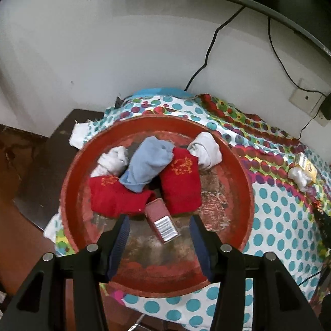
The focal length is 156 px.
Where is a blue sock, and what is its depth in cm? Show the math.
Location: (147, 162)
Endpoints: (134, 152), (158, 173)
Size in the image = √((158 - 134)² + (173 - 152)²) = 32 px
Physical size ≈ 4.5 cm
Depth = focal length · physical size / size in the image = 156 · 4.5 / 32 = 21.9 cm
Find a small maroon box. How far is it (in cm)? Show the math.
Location: (161, 220)
Endpoints: (150, 201), (170, 241)
Size in the image = √((170 - 150)² + (241 - 201)²) = 45 px
Physical size ≈ 6.4 cm
Depth = focal length · physical size / size in the image = 156 · 6.4 / 45 = 22.2 cm
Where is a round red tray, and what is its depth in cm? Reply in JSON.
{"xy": [235, 183], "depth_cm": 27.9}
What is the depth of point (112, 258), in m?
0.073
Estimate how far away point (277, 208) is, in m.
0.262
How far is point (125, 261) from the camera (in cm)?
21.4
